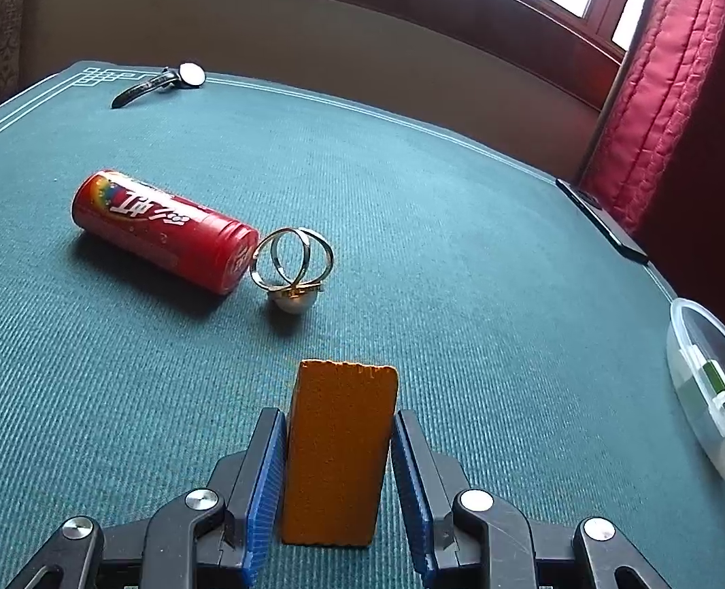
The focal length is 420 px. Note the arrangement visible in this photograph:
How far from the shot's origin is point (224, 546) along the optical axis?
65 millimetres

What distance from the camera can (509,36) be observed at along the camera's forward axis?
22.36 inches

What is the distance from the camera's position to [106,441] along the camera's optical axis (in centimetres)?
11.2

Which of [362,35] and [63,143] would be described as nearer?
[63,143]

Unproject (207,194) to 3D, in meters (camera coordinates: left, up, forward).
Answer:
(0.090, 0.060, 0.230)

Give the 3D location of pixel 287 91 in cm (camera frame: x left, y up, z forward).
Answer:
(8.2, 23.1, 43.1)

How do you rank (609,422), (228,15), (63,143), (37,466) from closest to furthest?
(37,466)
(609,422)
(63,143)
(228,15)

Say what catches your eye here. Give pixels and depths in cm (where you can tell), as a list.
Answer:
- small ball [294, 265]
- red can [161, 231]: 15.9 cm
- orange block [339, 462]: 11.1 cm
- wristwatch [167, 81]: 33.3 cm

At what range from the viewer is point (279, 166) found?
0.920ft

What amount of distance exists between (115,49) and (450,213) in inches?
23.57

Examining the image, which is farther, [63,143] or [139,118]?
[139,118]

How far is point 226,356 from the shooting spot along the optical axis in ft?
0.506

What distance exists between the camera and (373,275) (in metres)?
0.221

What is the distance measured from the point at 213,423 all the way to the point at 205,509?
65 mm

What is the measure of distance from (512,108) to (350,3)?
1.057 feet

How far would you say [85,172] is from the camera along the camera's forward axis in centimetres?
21.2

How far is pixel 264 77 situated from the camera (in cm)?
57.9

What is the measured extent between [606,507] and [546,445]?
4.7 centimetres
